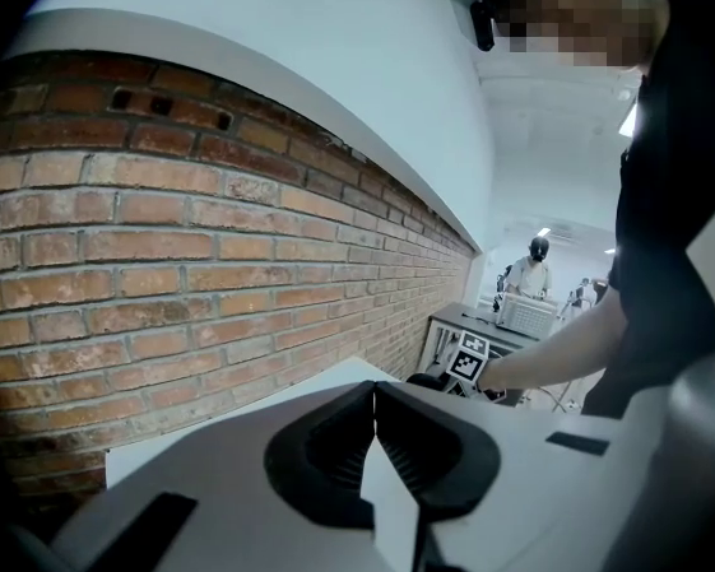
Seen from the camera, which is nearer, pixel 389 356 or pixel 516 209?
pixel 389 356

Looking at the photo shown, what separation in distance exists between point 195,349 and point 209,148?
379mm

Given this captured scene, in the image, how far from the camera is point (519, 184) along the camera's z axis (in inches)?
81.16

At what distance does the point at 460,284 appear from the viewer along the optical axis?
2.212m

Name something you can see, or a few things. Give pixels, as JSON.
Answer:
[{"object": "person", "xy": [538, 268]}]

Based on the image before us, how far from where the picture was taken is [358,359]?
2.356 ft

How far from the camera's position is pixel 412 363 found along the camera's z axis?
1.417 meters

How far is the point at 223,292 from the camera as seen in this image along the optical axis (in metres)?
0.344

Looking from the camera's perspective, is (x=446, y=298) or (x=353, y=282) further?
(x=446, y=298)

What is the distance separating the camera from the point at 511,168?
208.8cm

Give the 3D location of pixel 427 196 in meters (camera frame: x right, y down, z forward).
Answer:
(0.287, -0.372, 0.729)

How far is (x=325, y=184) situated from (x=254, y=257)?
26.0cm

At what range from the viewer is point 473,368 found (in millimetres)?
329

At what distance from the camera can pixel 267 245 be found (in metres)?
0.395

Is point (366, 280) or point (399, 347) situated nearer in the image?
point (366, 280)

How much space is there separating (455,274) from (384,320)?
135.4 cm

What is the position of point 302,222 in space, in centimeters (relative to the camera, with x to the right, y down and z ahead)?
(-13.3, -15.4, 44.7)

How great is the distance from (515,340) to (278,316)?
144.4 centimetres
